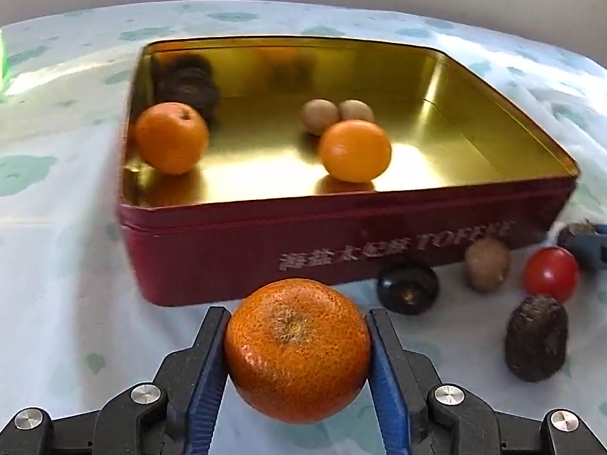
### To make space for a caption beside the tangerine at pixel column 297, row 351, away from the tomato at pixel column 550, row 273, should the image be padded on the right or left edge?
left

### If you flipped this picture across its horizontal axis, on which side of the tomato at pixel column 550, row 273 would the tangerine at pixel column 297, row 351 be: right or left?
left

